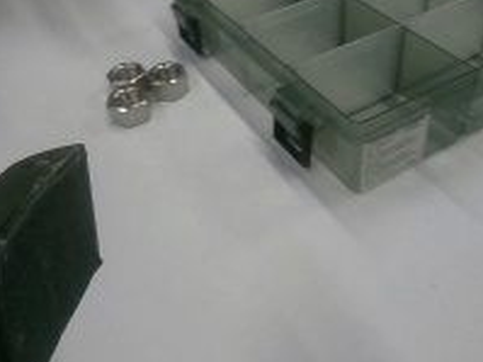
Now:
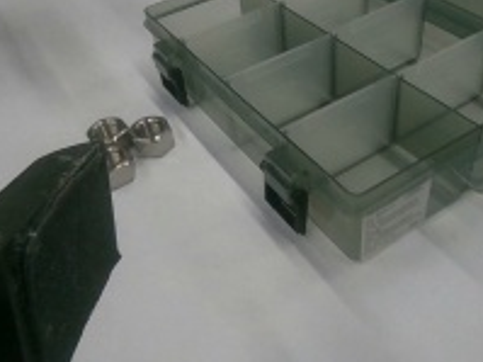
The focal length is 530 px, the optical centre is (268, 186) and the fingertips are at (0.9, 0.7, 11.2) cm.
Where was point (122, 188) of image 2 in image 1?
[140, 125]
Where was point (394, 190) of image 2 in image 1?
[393, 122]
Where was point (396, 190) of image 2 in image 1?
[396, 122]
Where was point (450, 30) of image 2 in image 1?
out of view
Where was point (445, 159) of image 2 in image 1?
[443, 97]
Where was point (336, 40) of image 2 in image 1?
out of view
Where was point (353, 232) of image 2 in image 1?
[353, 160]
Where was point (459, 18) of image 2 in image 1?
out of view
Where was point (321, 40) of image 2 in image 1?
out of view
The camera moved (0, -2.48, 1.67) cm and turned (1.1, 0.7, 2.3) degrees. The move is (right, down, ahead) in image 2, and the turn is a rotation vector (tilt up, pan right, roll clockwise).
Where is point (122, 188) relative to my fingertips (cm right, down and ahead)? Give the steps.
Match in image 1: (140, 125)
Lens distortion: small
Without the rotation = (140, 125) rotated by (-1.1, -0.7, -2.3) degrees = (131, 140)
Shift in y = 140 - 188 = -48 px
Pixels from centre = 140 - 186 = -46 px
Depth = (focal length · move down - pixels from centre · move ahead) / shift = (530 · (-2.48) - (-46) · 1.67) / (-48) = (-1314.4 - (-76.82)) / (-48) = -1237.58 / (-48) = 25.8 cm
Right of the camera = (x - centre x) · depth / focal length = (122 - 268) · 25.8 / 530 = -7.1 cm
Down from the camera = (y - centre y) · depth / focal length = (188 - 186) · 25.8 / 530 = 0.1 cm
Offset = (right, down, depth) - fingertips = (-7.1, 0.1, 25.8) - (0.9, 0.7, 11.2) = (-8.0, -0.6, 14.6) cm
Would the fingertips close on that exact spot? no
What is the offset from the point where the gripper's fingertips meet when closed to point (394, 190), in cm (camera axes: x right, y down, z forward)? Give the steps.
Match in image 1: (393, 122)
Lens distortion: small
Without the rotation = (393, 122) rotated by (-1.1, -0.7, -2.3) degrees = (383, 128)
Shift in y = 128 - 190 = -62 px
Pixels from centre = 128 - 186 = -58 px
Depth = (focal length · move down - pixels from centre · move ahead) / shift = (530 · (-2.48) - (-58) · 1.67) / (-62) = (-1314.4 - (-96.86)) / (-62) = -1217.54 / (-62) = 19.6 cm
Right of the camera = (x - centre x) · depth / focal length = (394 - 268) · 19.6 / 530 = 4.7 cm
Down from the camera = (y - centre y) · depth / focal length = (190 - 186) · 19.6 / 530 = 0.1 cm
Offset = (right, down, depth) - fingertips = (4.7, 0.1, 19.6) - (0.9, 0.7, 11.2) = (3.8, -0.6, 8.4) cm
Would the fingertips close on that exact spot? no
